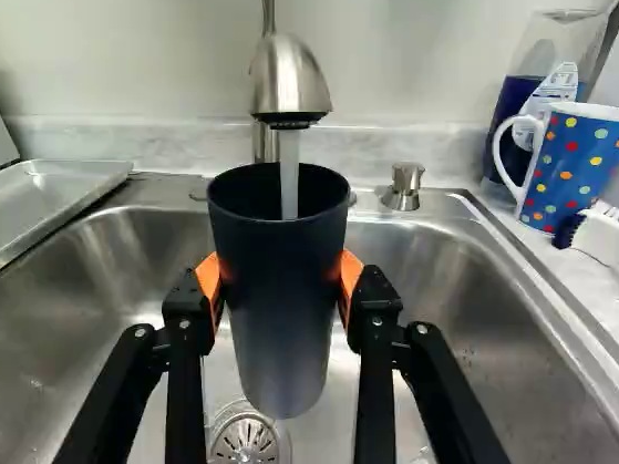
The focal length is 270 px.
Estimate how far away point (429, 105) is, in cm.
42.3
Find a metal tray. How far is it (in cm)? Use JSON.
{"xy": [23, 204], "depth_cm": 41.9}
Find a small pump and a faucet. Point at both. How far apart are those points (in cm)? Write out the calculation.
Small pump: pixel (403, 187), depth: about 37.1 cm
Faucet: pixel (289, 76), depth: about 15.1 cm
Difference across the image: about 17.5 cm
Depth difference = 37.1 - 15.1 = 22.0 cm
Distance = sqrt(difference across the image^2 + depth difference^2) = sqrt(17.5^2 + 22.0^2) = 28.1 cm
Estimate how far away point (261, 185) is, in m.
0.175
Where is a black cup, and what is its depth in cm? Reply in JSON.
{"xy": [282, 308], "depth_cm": 13.4}
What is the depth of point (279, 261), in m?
0.120
